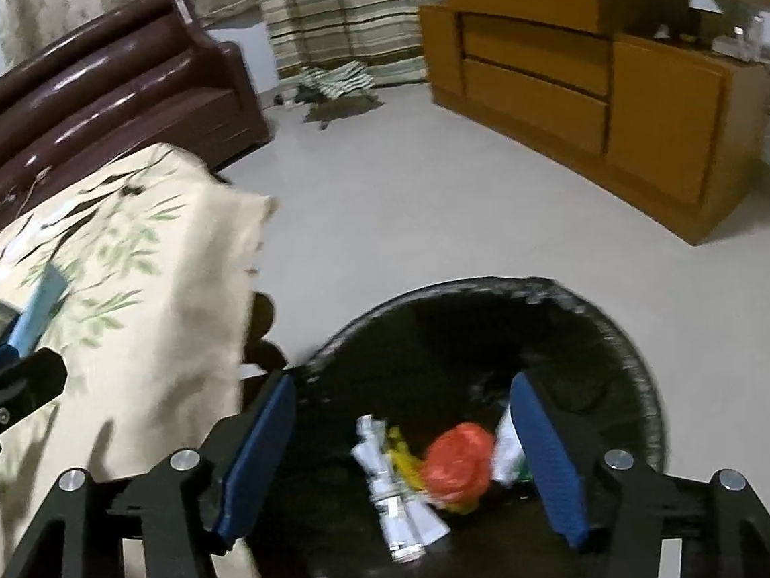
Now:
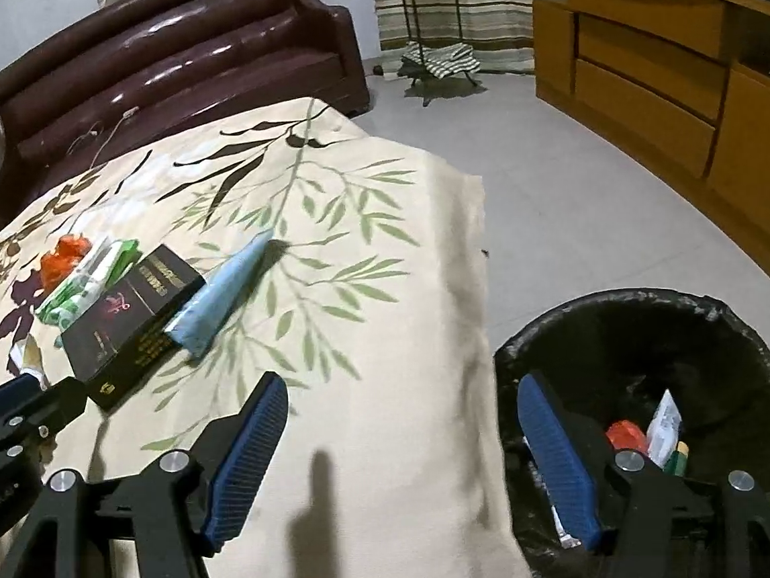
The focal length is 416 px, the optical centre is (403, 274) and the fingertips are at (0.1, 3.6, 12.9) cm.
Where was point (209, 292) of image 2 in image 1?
[14, 337]
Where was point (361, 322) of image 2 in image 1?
[98, 348]
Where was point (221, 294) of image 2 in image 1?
[20, 338]
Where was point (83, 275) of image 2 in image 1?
out of view
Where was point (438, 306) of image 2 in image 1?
[156, 327]
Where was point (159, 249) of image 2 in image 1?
out of view
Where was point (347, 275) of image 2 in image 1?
[102, 309]
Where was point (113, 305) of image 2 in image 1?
out of view
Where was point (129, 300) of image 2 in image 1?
out of view
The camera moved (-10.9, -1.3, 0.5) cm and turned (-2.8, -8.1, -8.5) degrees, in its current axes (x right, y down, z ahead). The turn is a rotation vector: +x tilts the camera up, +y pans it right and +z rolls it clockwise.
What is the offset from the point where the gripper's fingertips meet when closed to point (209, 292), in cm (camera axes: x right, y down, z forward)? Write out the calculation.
In image 1: (14, 337)
Lens distortion: too large to triangulate
Estimated depth ~ 19.0 cm
Right of the camera ~ -9.6 cm
Down from the camera ~ 0.9 cm
Offset = (right, down, depth) - fingertips = (-9.6, 0.9, 19.0) - (0.1, 3.6, 12.9) = (-9.7, -2.7, 6.1) cm
Between the fingers? no
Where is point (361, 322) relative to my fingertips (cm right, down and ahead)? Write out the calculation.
In image 1: (98, 348)
Lens distortion: too large to triangulate
Estimated depth ~ 17.5 cm
Right of the camera = (x - centre x) * depth / focal length = (361 - 403) * 17.5 / 416 = -1.8 cm
Down from the camera = (y - centre y) * depth / focal length = (322 - 274) * 17.5 / 416 = 2.0 cm
Offset = (right, down, depth) - fingertips = (-1.8, 2.0, 17.5) - (0.1, 3.6, 12.9) = (-1.9, -1.6, 4.6) cm
Between the fingers? no
